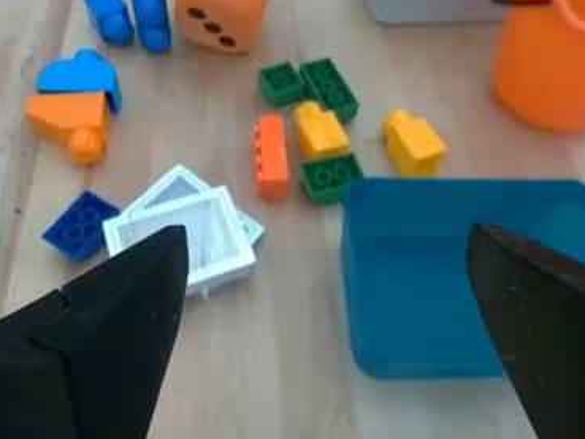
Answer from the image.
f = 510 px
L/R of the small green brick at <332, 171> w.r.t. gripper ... right
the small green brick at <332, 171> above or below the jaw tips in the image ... above
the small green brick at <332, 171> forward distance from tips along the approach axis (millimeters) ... 292
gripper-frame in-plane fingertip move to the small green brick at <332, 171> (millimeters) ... right 35, down 102
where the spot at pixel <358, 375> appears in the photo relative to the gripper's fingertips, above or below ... below
